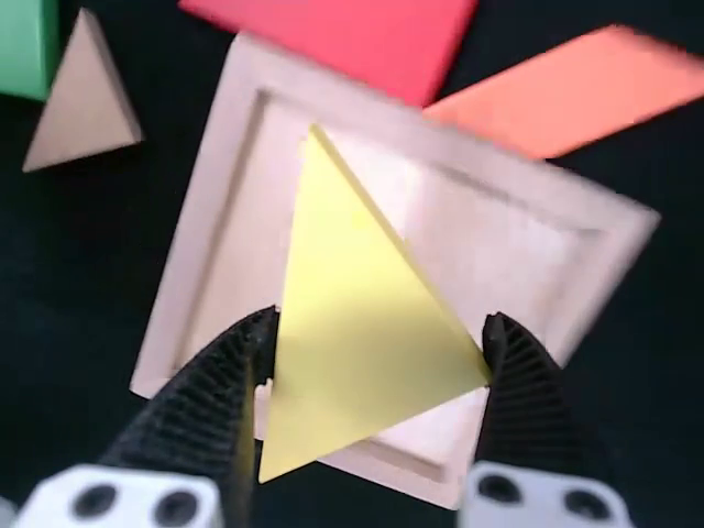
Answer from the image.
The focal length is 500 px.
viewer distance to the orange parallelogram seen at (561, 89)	131 millimetres
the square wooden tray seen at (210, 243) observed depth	147 millimetres
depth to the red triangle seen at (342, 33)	125 millimetres
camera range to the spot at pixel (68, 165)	145 millimetres
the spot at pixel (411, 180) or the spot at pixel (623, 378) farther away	the spot at pixel (623, 378)
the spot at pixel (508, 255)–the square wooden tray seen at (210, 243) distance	87 millimetres
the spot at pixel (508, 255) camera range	146 millimetres
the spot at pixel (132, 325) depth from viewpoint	165 millimetres
